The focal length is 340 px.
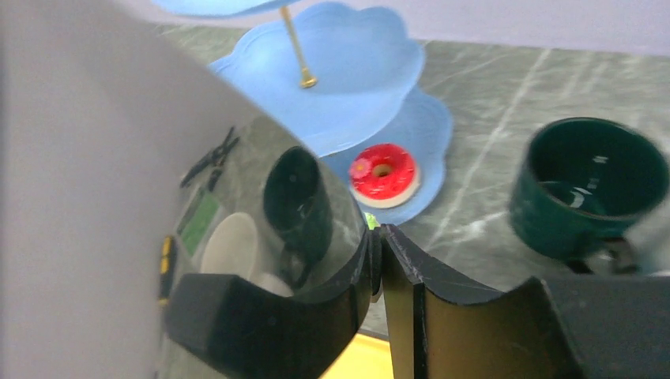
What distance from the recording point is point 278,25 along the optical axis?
356 millimetres

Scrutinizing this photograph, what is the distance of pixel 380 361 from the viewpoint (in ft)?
0.878

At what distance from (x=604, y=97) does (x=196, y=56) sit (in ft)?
1.885

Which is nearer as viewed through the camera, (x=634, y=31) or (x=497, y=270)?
(x=497, y=270)

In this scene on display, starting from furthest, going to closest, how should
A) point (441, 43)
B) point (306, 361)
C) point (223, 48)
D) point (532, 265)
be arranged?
point (223, 48), point (441, 43), point (532, 265), point (306, 361)

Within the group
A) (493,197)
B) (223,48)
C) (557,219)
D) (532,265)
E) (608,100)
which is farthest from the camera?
(223,48)

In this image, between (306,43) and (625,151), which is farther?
(306,43)

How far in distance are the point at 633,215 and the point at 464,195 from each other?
5.45 inches

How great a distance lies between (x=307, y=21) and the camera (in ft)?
1.139

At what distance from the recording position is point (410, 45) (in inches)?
11.57

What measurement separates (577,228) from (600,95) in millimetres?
227

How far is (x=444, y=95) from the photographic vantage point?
41.5 centimetres

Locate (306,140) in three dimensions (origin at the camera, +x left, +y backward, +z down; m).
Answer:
(0.027, -0.268, -0.037)

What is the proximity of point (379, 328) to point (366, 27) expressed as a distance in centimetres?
27.2

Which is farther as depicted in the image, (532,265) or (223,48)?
(223,48)

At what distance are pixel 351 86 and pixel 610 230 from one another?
21.6 centimetres

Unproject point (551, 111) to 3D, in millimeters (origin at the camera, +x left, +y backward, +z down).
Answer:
(-231, -373, -84)

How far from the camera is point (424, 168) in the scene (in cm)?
34.8

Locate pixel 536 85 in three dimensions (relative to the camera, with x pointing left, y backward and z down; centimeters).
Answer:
(-22.7, -39.7, -11.9)

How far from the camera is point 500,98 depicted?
1.301 ft

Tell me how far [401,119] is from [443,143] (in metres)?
0.063

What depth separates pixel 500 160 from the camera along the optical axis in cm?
35.1

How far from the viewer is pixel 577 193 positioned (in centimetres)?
29.3
